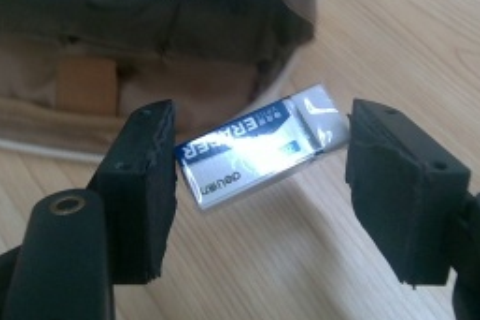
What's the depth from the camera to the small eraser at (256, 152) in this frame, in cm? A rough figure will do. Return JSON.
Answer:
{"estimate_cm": 9}
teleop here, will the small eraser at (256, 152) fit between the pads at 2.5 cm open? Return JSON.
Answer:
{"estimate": true}
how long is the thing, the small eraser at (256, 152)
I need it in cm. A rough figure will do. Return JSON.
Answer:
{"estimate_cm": 4}
